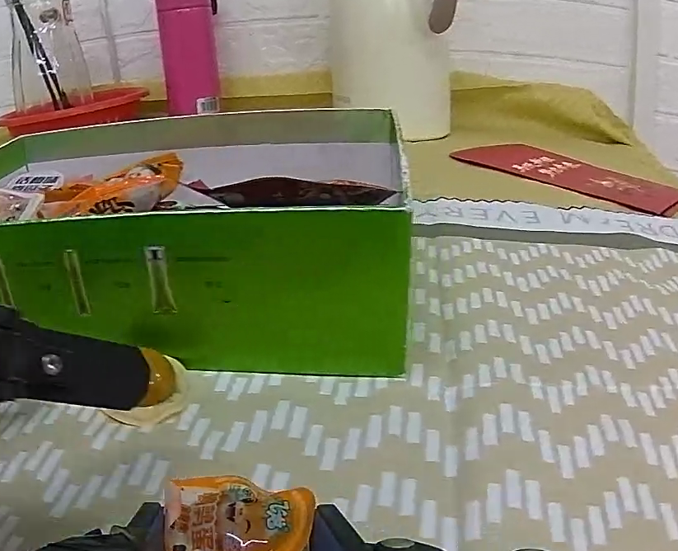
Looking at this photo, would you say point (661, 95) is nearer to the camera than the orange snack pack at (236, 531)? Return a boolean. False
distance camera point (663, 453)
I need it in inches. 7.7
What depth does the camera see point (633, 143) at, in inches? 26.9
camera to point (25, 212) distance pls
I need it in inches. 10.8
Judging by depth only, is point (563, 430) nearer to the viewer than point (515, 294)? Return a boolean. True
